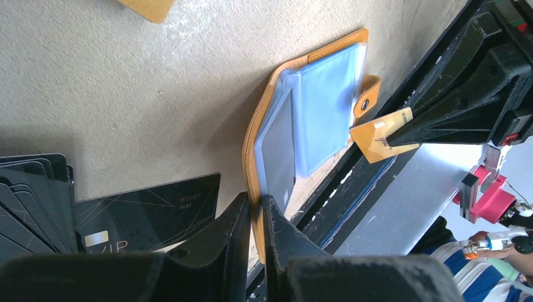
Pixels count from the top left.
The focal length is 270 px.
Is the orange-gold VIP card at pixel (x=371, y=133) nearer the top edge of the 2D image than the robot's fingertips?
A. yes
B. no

A. yes

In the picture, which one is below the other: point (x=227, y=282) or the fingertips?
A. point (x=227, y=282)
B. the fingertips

A. point (x=227, y=282)

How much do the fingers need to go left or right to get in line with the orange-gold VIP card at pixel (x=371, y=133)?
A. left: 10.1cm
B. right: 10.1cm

B. right: 10.1cm

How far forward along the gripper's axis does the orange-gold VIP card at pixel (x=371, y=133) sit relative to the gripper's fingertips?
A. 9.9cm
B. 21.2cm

A. 9.9cm

